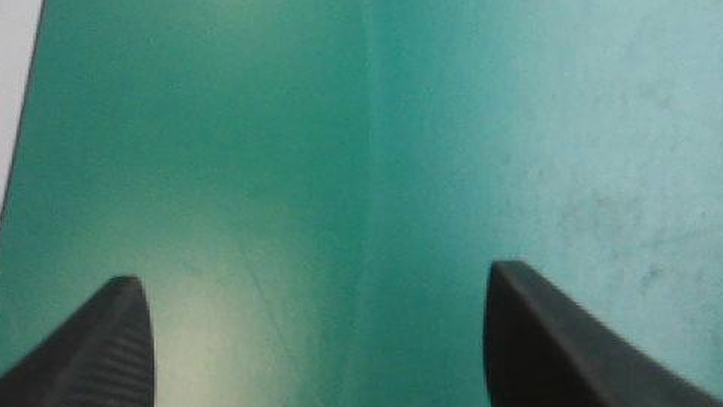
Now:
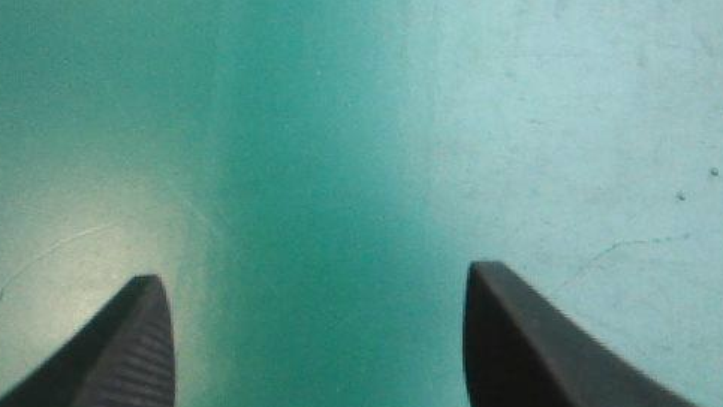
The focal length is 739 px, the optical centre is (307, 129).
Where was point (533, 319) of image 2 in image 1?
on the gripper
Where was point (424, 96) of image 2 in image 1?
hidden
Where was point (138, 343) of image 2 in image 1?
on the gripper
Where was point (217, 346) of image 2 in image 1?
out of view
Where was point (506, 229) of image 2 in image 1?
out of view
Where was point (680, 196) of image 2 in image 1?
out of view
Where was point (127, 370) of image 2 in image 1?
on the gripper
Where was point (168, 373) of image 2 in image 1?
on the gripper
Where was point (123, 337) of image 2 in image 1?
on the gripper
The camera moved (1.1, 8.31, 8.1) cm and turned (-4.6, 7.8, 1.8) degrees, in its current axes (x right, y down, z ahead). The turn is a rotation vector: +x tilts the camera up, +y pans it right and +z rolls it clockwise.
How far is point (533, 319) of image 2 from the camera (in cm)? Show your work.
Same point in image 1: it moves with the camera, so can't triangulate
Estimated depth ≈ 9.6 cm
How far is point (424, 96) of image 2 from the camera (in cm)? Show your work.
Same point in image 1: hidden, so can't triangulate
Estimated depth ≈ 26.7 cm
